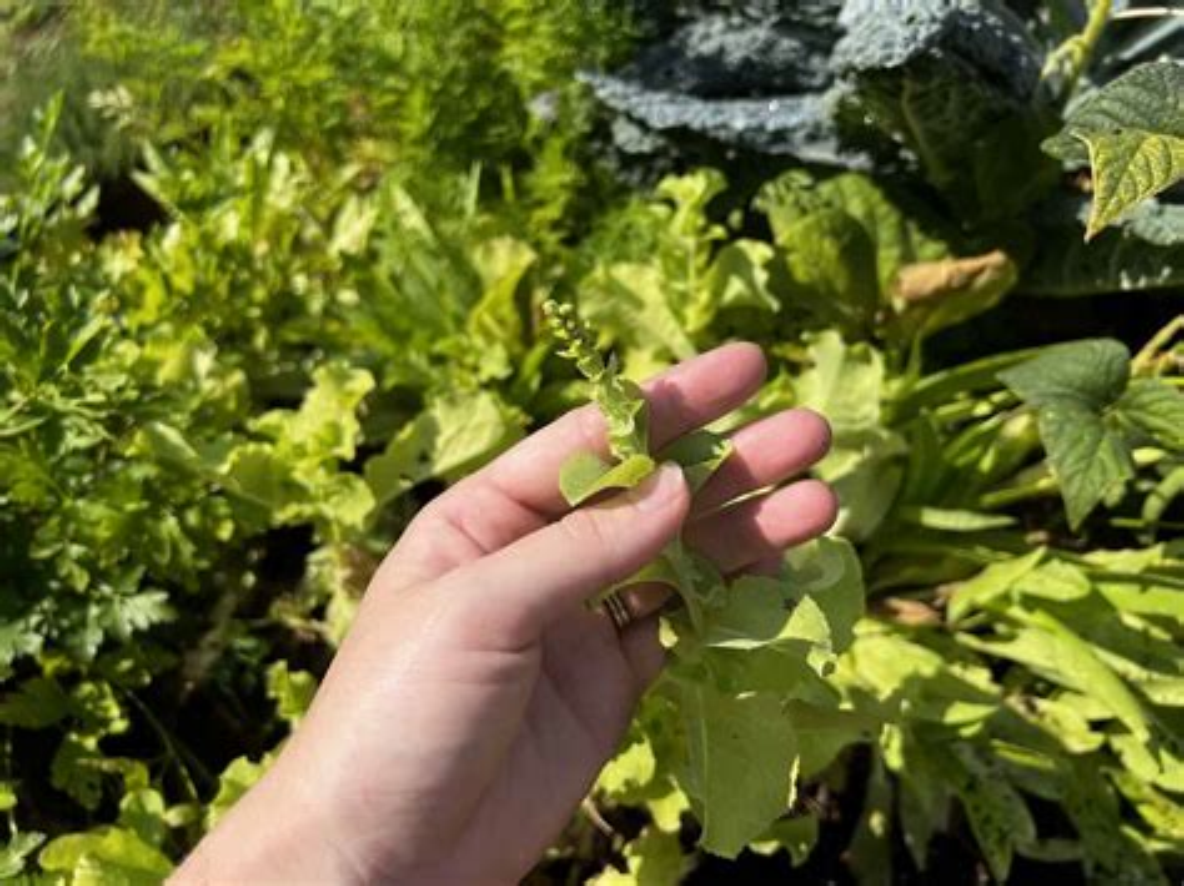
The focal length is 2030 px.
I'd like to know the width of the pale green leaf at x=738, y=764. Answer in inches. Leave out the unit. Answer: 1.2
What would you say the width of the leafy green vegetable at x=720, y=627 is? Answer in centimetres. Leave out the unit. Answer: 8.2
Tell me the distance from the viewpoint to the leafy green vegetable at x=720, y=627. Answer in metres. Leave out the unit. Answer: 0.554
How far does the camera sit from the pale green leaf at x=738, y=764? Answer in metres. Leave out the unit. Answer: 0.571
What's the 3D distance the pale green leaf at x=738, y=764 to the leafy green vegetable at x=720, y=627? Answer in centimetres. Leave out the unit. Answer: 4.4
